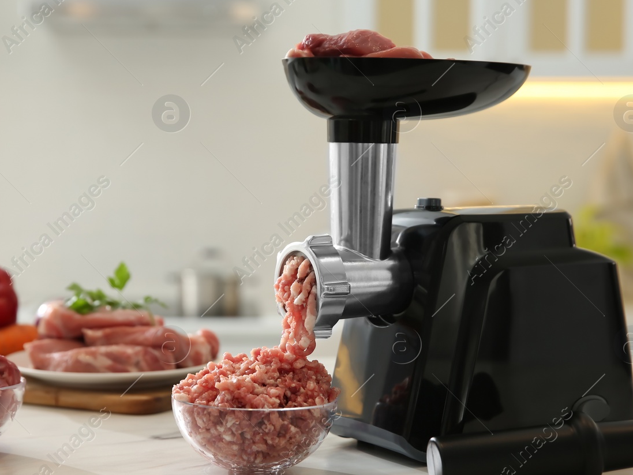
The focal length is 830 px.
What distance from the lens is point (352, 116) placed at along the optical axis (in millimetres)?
849

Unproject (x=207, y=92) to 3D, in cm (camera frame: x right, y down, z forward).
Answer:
(-39, -52, 292)

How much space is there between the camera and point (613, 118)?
2.97m

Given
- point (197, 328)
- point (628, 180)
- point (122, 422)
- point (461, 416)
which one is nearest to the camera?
point (461, 416)

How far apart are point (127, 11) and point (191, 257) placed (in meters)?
0.89

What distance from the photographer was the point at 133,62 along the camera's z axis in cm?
288

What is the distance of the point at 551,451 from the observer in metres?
0.74

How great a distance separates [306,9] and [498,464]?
243 centimetres

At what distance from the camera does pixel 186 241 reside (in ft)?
9.67

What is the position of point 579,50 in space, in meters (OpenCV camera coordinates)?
(0.83, -0.59, 2.64)

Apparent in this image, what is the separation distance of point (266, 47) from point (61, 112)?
29.9 inches

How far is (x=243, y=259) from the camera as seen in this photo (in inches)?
116

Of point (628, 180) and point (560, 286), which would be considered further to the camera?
point (628, 180)

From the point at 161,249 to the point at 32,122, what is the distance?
2.08 feet

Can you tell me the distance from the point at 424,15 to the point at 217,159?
87 centimetres

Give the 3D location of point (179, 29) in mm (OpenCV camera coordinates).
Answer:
(-480, -729, 2878)

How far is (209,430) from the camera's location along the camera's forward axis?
75 cm

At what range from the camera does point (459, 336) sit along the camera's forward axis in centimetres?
84

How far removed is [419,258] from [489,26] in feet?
6.36

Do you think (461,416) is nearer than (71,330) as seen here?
Yes

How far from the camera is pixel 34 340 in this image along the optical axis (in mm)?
1185

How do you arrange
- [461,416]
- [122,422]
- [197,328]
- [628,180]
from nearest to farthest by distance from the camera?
[461,416]
[122,422]
[197,328]
[628,180]

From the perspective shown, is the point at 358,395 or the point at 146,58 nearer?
the point at 358,395
